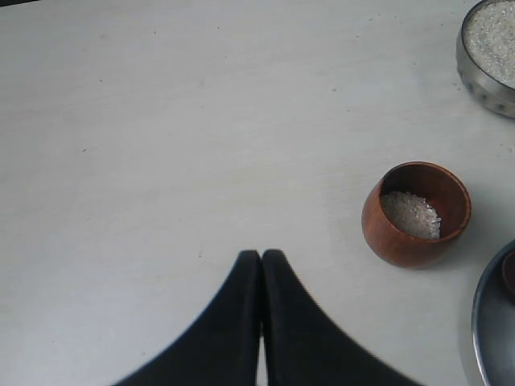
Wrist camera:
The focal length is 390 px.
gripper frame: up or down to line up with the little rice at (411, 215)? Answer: down
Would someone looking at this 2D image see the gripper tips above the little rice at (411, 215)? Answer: no
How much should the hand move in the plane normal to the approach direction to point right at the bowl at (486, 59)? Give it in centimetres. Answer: right by 21.9 / up by 4.1
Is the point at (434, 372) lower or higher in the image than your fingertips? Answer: lower
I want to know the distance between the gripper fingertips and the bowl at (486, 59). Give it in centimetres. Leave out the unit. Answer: 37.3
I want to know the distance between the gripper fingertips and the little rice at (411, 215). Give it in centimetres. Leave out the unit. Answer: 26.5
